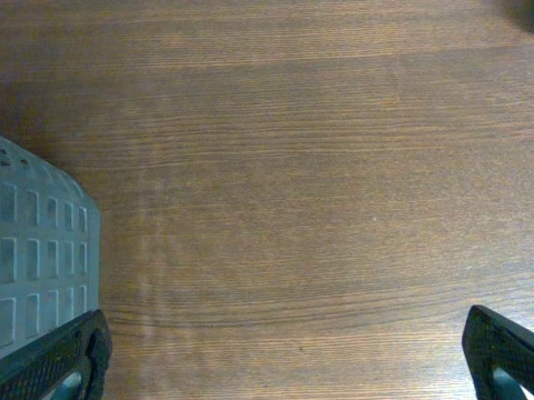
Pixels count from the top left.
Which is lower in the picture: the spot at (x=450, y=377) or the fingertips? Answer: the spot at (x=450, y=377)
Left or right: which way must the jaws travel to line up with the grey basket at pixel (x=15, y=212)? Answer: left
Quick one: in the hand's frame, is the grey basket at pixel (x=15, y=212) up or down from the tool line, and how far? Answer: down by 3.2 cm
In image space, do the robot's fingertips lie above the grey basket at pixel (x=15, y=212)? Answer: no
